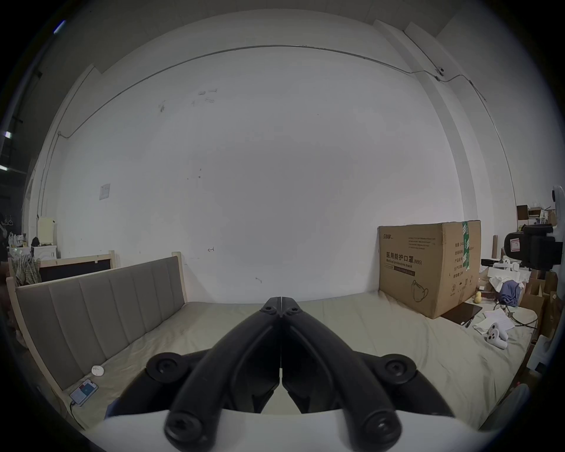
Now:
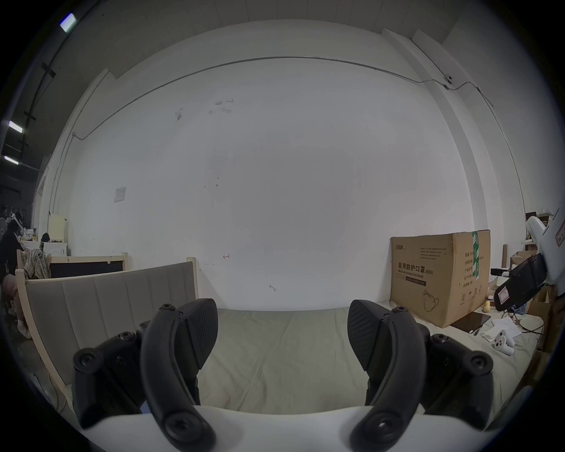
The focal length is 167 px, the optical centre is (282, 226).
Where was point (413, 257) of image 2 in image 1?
[401, 247]
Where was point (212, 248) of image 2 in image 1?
[197, 241]
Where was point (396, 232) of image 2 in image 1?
[383, 222]
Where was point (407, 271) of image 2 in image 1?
[395, 260]
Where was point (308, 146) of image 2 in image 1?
[293, 135]
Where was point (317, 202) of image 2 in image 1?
[301, 191]
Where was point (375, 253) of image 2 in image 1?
[362, 242]
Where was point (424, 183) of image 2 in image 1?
[412, 172]
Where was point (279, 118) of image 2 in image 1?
[263, 107]
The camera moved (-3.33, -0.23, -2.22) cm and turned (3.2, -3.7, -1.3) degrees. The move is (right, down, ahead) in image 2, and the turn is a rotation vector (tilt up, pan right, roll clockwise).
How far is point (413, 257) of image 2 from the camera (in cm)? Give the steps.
Match in image 1: (401, 247)
Lens distortion: too large to triangulate
Depth ~ 86.3 cm
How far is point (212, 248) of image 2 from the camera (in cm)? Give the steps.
Match in image 1: (197, 241)
Lens distortion: too large to triangulate
Depth ~ 118.1 cm
